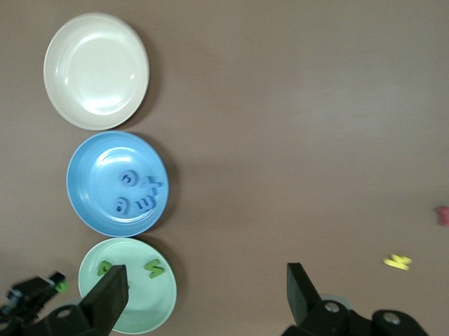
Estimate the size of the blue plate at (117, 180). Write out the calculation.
True size ≈ 19.6 cm
Edge pixels: (117, 131), (117, 236)
Size in the image = 236 - 131 = 105 px
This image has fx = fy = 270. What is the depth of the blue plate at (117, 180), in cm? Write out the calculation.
Depth = focal length × true size / size in the image = 270 × 19.6 / 105 = 50.4 cm
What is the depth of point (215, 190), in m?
0.494
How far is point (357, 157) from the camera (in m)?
0.456
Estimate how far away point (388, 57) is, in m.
0.432
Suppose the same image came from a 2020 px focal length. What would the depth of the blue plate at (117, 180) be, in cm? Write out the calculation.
Depth = focal length × true size / size in the image = 2020 × 19.6 / 105 = 377.1 cm
